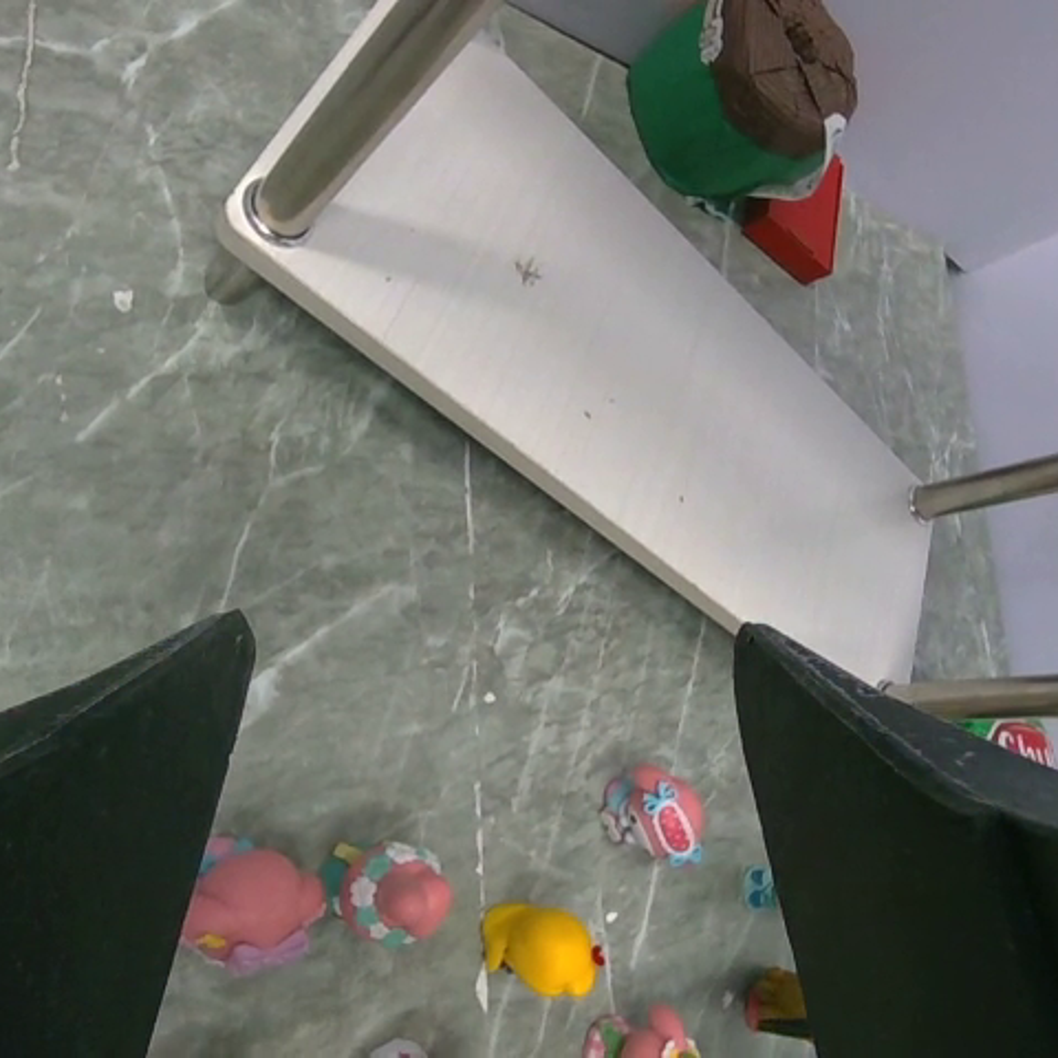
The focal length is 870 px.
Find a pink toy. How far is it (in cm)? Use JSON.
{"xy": [653, 810], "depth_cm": 44.3}
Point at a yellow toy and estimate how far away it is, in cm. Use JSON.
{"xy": [541, 946], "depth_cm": 39.2}
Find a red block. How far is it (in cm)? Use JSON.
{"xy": [796, 232], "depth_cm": 67.1}
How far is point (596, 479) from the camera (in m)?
0.44
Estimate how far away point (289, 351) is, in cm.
42.4
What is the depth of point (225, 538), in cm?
38.7
